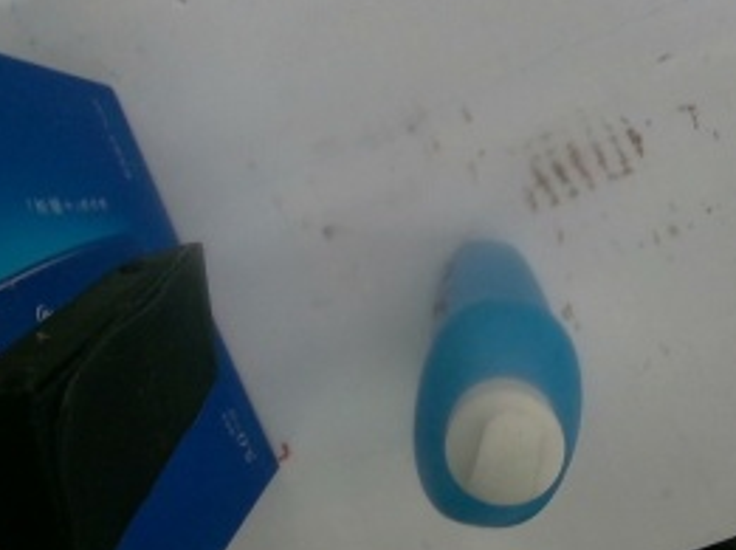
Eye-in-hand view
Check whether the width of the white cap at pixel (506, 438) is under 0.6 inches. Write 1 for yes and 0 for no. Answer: 0
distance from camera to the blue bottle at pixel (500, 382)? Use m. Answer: 0.175
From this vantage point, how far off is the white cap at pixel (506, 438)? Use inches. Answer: 6.5
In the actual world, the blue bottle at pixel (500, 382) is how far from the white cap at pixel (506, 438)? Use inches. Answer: 0.6
